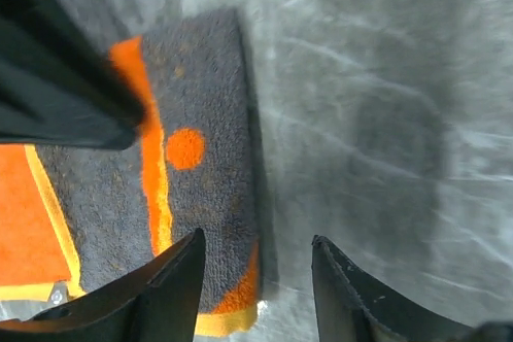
Operator: If we only count the gripper's forward direction, how far is the grey-and-orange towel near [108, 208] from the fingertips? Give it in cm. Return JSON.
Robot: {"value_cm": 3.9}
Operator: How much do the fingers need to go left or right to get in line with the grey-and-orange towel? Give it in cm. Return JSON. Count right as positive.
Robot: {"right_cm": -7.6}
